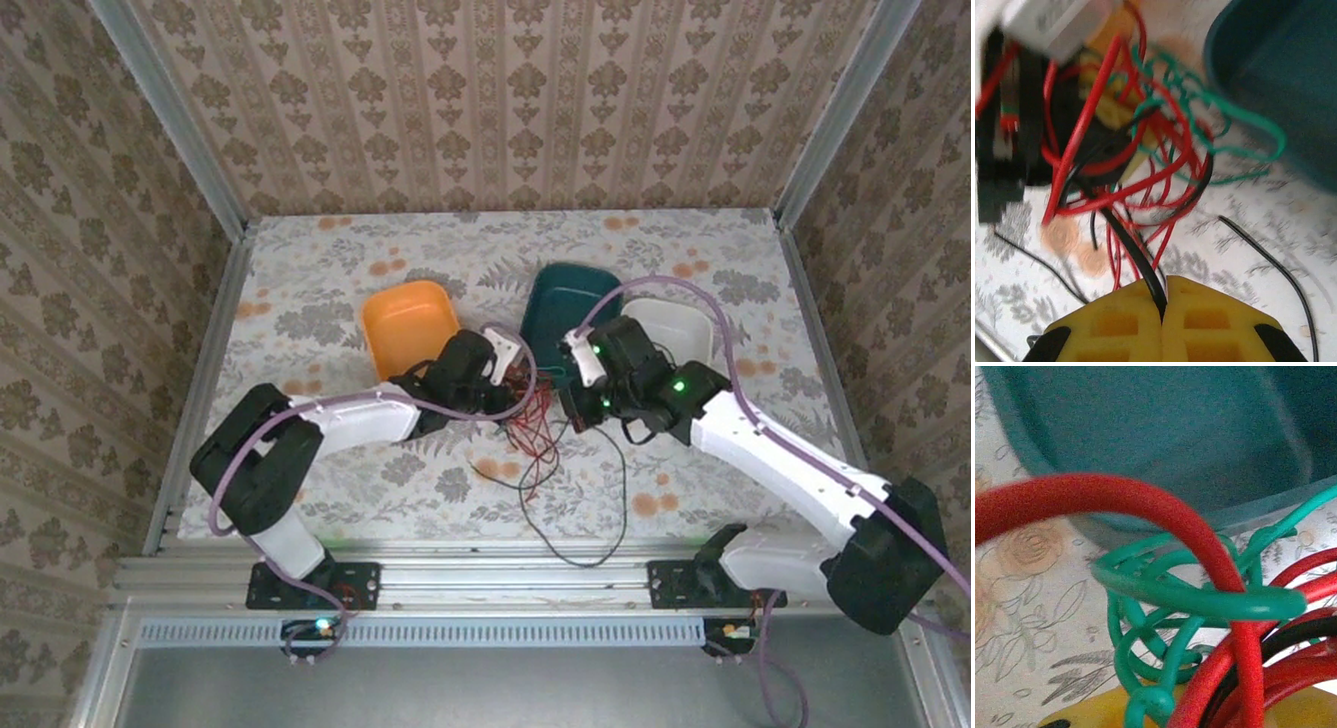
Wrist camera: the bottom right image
Horizontal alignment with the teal tray near (x=1188, y=418) requires moving which way, left or right? Use a full sentence.
Relative to the gripper, the teal tray near (x=1188, y=418) is on the left.
Seen from my wrist camera, is the teal tray near (x=1188, y=418) above or below my line, and how far, in meters? Use a full sentence.
Seen from the wrist camera, the teal tray near (x=1188, y=418) sits off the gripper axis vertically, at 0.054 metres up.
How far off is the teal tray near (x=1188, y=418) from whoever took this picture, in meters? Use a full sentence.
Looking through the camera, the teal tray near (x=1188, y=418) is about 0.194 metres away.
